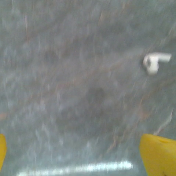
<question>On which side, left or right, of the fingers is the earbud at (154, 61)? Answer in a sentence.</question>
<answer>Relative to my fingers, the earbud at (154, 61) is on my right.</answer>
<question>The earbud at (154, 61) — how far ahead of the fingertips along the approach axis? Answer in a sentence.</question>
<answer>Depth-wise, along the approach, the earbud at (154, 61) lies in front of the fingers by 9.9 cm.</answer>
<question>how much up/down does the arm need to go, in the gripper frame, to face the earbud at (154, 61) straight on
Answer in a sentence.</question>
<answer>In the wrist camera image, the vertical offset of the earbud at (154, 61) from the gripper's pointing line is 2.4 cm up.</answer>
